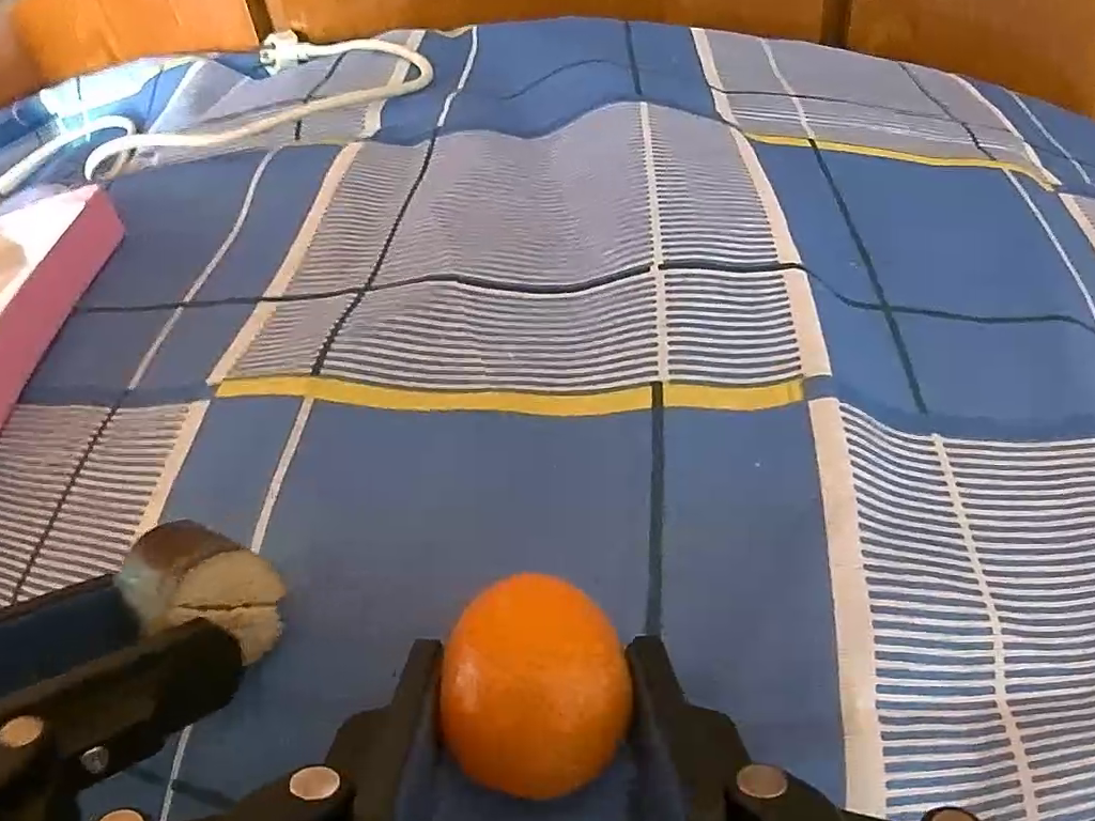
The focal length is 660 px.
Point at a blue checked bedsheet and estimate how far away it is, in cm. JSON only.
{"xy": [897, 389], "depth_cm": 15.8}
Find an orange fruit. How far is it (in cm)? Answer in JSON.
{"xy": [535, 698], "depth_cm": 9.6}
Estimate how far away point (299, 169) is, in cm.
25.2
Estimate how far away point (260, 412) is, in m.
0.173
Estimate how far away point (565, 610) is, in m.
0.106
